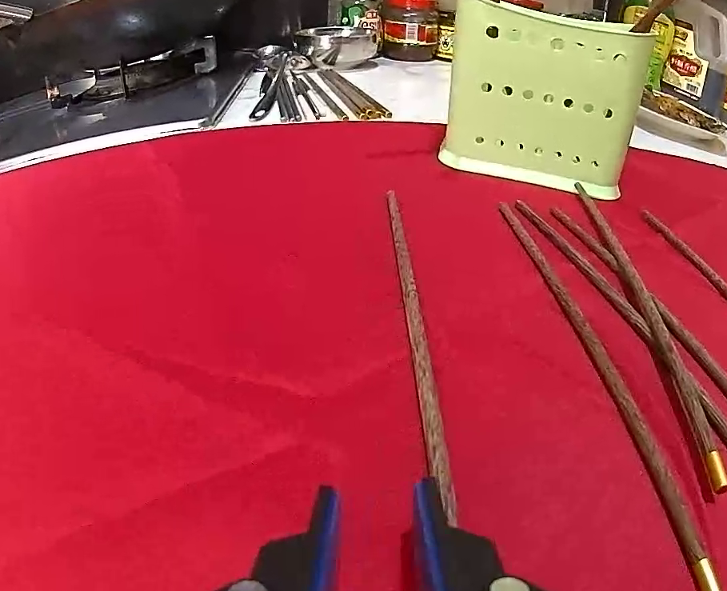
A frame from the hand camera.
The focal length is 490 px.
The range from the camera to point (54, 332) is 211 mm.
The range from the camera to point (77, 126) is 474 mm.
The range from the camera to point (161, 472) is 154 mm.
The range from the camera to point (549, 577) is 125 mm.
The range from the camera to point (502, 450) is 164 mm.
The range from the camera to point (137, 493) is 146 mm.
